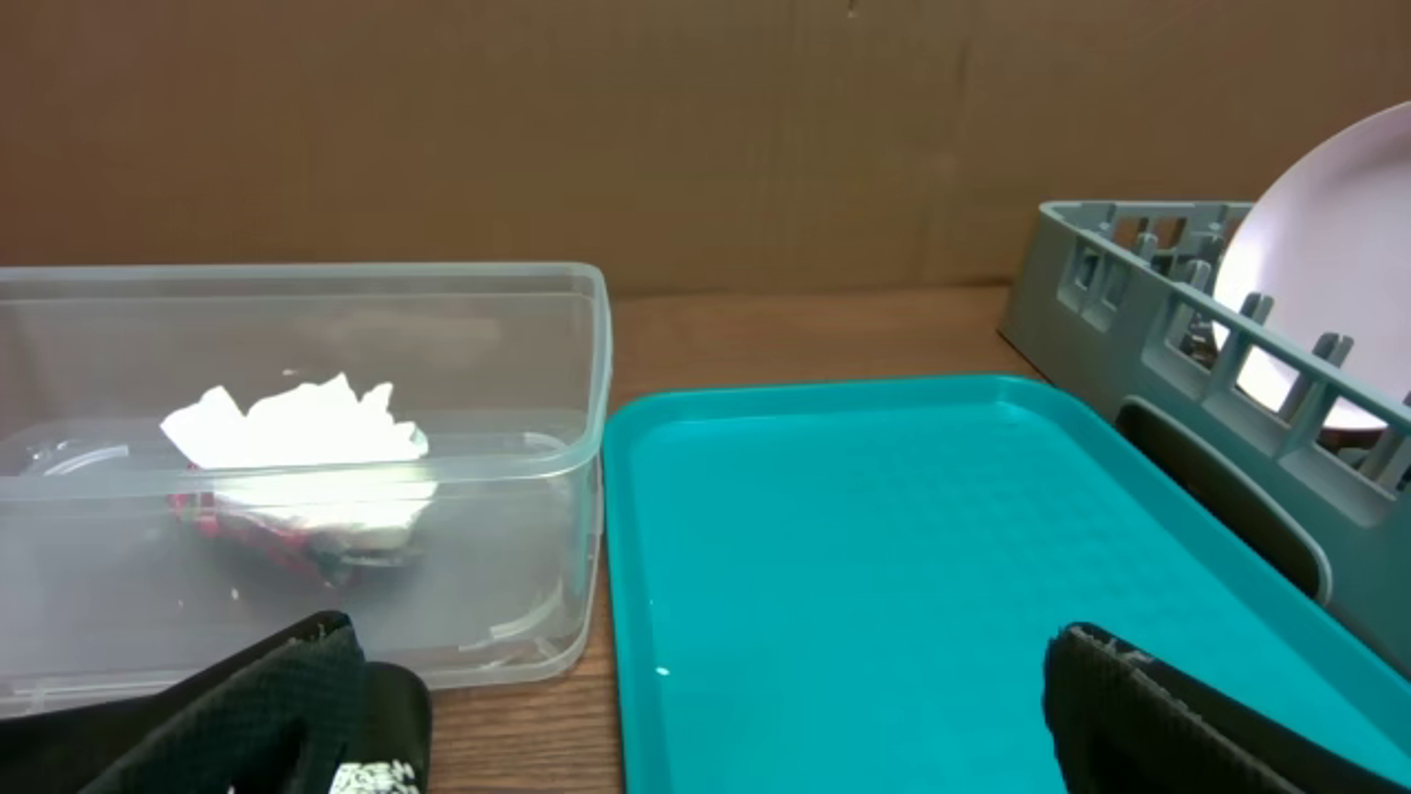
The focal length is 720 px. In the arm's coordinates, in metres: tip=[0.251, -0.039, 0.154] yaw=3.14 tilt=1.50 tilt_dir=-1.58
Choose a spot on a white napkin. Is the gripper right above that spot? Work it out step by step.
White napkin: pixel (311, 426)
Going straight down, the gripper lands: below the image
Error right in the image: about -0.176 m
Error up in the image: about 0.210 m
Image right, in the arm's axes = (cos(yaw), sin(yaw)) = (cos(3.14), sin(3.14)) = (-1.000, 0.002)
Image up, in the arm's axes = (-sin(yaw), cos(yaw)) = (-0.002, -1.000)
Move = error right * image right + error up * image up = -0.176 * (-1.000, 0.002) + 0.210 * (-0.002, -1.000) = (0.176, -0.210) m
Goal = tip + move = (0.251, -0.039) + (0.176, -0.210) = (0.427, -0.249) m
Length of the move = sqrt(0.176^2 + (-0.210)^2) = 0.274 m
Lined up (within 0.02 m)? 0.274 >= 0.02, so no
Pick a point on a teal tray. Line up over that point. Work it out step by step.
Teal tray: pixel (869, 530)
Going straight down, the gripper lands: below the image
Error right in the image: about 0.091 m
Error up in the image: about 0.214 m
Image right, in the arm's axes = (cos(yaw), sin(yaw)) = (cos(3.14), sin(3.14)) = (-1.000, 0.002)
Image up, in the arm's axes = (-sin(yaw), cos(yaw)) = (-0.002, -1.000)
Move = error right * image right + error up * image up = 0.091 * (-1.000, 0.002) + 0.214 * (-0.002, -1.000) = (-0.091, -0.214) m
Goal = tip + move = (0.251, -0.039) + (-0.091, -0.214) = (0.160, -0.253) m
Length of the move = sqrt((-0.091)^2 + (-0.214)^2) = 0.233 m
Lined up already (within 0.02 m)? 0.233 >= 0.02, so no
